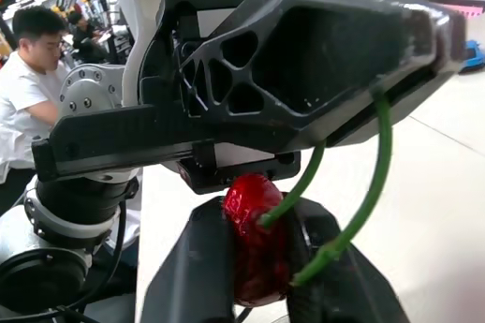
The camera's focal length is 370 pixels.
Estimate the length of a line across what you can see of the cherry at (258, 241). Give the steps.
Physical size: about 2.9 cm
Endpoints: (249, 174), (266, 302)
Size in pixels = sqrt((266 - 249)^2 + (302 - 174)^2) = 129 px
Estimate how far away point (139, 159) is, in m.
0.104
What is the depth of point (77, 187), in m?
0.241
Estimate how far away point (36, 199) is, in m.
0.250
